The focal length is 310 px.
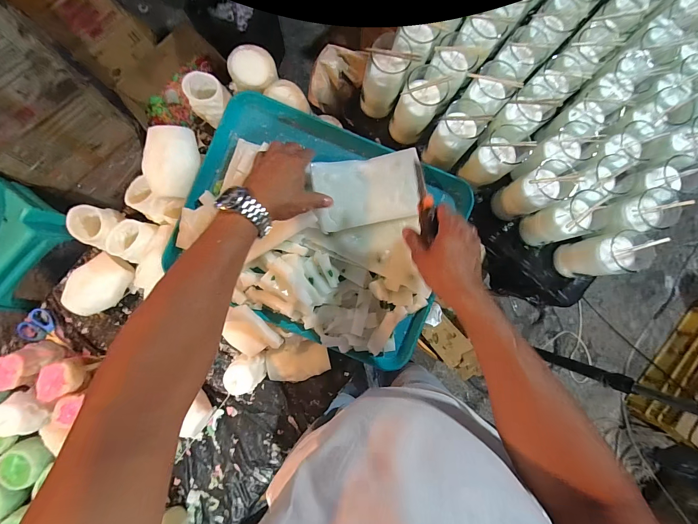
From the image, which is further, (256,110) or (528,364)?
(256,110)

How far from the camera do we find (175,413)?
287 millimetres

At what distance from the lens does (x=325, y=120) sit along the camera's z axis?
0.558 meters

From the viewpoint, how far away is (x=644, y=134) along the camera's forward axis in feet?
1.821

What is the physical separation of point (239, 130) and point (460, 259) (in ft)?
1.426

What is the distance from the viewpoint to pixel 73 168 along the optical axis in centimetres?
108.5

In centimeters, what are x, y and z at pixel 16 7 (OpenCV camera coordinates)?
(-89.6, -68.6, 83.6)

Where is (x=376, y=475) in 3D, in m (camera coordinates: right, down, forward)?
(0.025, 0.193, 0.281)

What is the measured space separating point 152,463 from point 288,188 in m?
0.307

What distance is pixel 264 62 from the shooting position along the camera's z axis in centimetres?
56.3

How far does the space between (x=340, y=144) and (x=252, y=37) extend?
95.2 cm

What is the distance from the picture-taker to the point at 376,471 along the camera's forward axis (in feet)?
0.940

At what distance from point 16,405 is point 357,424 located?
0.615 m

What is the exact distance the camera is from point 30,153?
0.951m

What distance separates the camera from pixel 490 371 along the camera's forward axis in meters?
0.366

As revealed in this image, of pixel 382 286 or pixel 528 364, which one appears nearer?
pixel 528 364

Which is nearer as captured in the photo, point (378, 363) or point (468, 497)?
point (468, 497)

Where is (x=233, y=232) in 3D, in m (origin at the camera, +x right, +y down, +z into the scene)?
(-0.131, -0.033, 0.351)

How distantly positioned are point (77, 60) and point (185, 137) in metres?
0.955

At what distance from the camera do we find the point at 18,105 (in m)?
0.844

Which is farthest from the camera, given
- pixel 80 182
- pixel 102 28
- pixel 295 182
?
pixel 80 182

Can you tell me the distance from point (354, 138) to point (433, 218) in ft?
0.734

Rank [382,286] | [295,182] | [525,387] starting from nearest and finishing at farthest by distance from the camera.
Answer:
[525,387] < [295,182] < [382,286]
